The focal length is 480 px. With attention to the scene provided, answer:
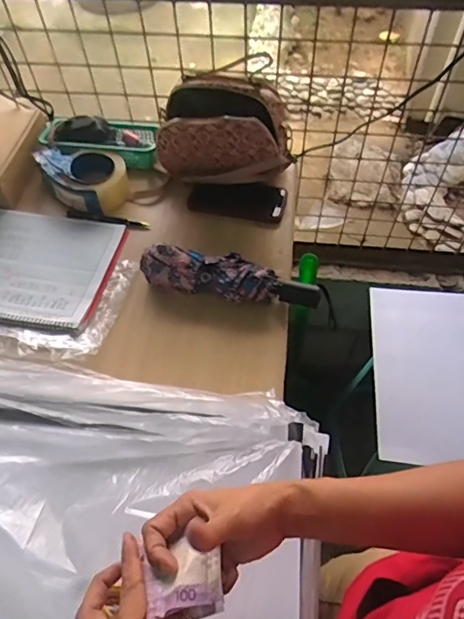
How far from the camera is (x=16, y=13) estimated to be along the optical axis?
802 millimetres

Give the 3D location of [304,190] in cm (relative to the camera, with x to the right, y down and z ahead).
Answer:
(16.2, -26.3, 105.8)

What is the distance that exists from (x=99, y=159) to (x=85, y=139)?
67 millimetres

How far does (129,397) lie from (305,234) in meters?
0.757

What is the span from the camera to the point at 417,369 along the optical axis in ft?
3.328

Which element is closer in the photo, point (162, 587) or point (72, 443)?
point (162, 587)

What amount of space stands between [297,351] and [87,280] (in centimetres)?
94.7

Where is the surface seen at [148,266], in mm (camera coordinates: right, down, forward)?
(-128, -66, 732)

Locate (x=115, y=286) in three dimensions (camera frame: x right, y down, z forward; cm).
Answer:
(-18.7, -3.7, 76.7)

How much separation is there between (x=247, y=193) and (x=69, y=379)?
0.488 meters

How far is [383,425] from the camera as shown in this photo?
902mm

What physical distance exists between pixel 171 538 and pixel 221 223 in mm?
573

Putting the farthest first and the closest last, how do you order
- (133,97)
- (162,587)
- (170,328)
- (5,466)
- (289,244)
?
(133,97), (289,244), (170,328), (5,466), (162,587)

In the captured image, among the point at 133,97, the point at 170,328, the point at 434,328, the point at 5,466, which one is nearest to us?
the point at 5,466

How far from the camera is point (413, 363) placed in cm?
101.9

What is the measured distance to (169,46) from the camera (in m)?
0.820

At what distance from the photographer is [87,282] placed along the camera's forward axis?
76.2cm

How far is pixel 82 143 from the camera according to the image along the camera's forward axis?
89.7 cm

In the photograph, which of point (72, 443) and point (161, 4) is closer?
point (72, 443)

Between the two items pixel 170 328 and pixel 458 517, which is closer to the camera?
pixel 458 517

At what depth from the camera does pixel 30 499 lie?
0.532m

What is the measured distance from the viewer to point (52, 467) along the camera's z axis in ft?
1.816

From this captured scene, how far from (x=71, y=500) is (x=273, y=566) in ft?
0.772
